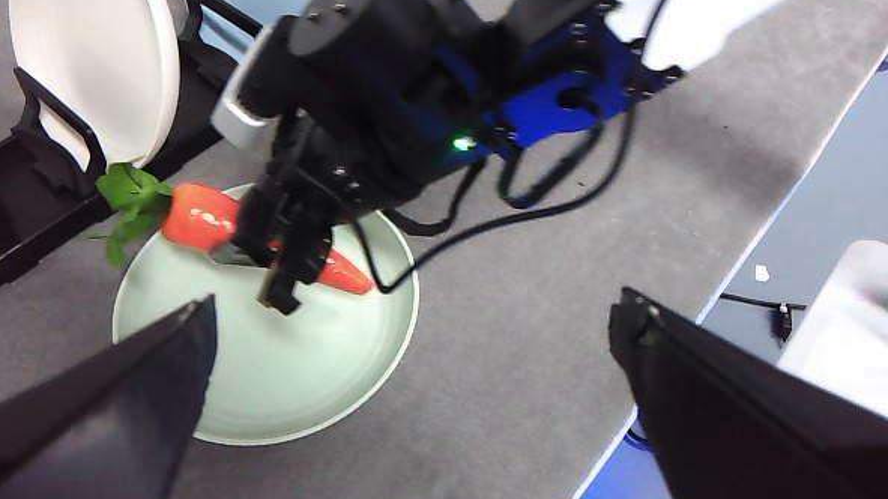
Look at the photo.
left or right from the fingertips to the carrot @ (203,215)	left
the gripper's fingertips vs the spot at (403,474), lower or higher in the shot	higher
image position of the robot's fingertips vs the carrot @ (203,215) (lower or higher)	lower
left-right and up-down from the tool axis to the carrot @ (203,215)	147 millimetres to the left, then 117 millimetres down
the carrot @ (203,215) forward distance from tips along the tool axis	313 millimetres
